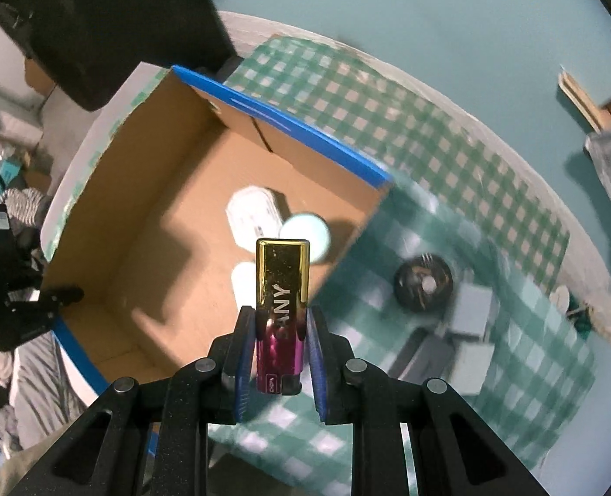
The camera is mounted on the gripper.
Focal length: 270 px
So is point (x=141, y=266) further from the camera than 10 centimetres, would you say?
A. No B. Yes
B. Yes
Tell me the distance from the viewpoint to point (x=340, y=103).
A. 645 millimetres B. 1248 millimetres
A. 645 millimetres
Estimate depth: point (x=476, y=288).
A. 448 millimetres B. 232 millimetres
B. 232 millimetres
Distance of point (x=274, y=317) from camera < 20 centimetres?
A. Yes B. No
A. Yes
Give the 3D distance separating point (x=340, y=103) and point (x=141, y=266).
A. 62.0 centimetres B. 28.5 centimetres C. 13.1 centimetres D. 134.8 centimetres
A. 62.0 centimetres
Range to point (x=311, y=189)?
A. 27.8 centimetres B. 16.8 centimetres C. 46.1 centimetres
A. 27.8 centimetres
